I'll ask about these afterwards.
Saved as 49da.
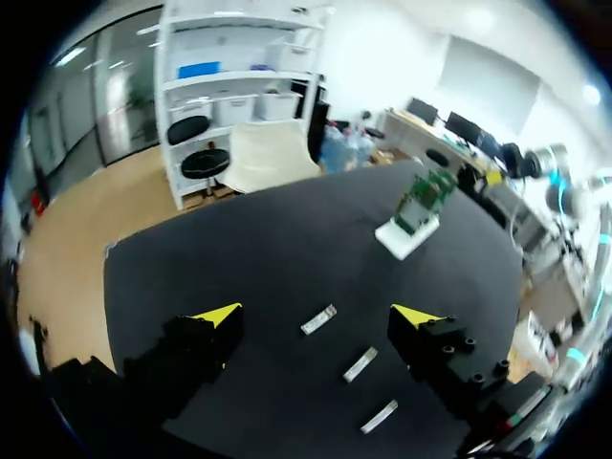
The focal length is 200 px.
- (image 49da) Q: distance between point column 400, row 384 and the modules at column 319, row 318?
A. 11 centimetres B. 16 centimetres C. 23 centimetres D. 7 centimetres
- B.
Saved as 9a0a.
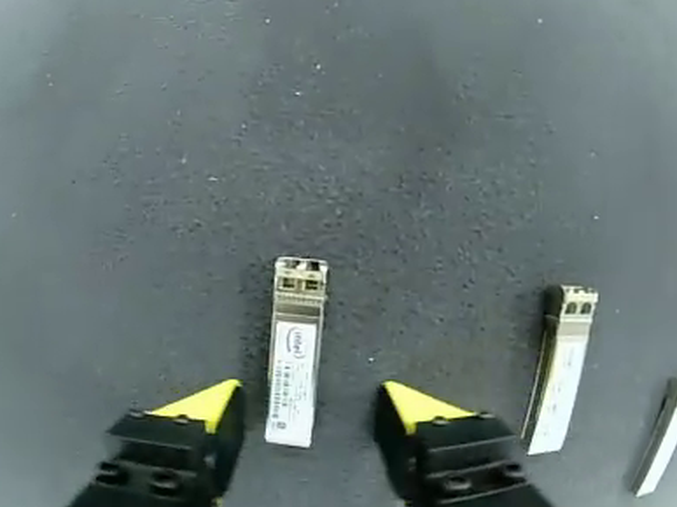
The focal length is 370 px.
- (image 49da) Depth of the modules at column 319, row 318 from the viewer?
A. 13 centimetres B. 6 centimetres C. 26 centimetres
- C.
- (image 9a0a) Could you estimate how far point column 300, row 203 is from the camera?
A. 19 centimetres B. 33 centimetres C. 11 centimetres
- C.
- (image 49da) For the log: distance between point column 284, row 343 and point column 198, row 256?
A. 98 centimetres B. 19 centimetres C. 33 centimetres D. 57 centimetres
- B.
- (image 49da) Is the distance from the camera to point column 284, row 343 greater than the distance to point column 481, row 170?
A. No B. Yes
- A.
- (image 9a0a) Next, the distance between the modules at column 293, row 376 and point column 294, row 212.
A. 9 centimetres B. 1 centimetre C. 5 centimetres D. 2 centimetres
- C.
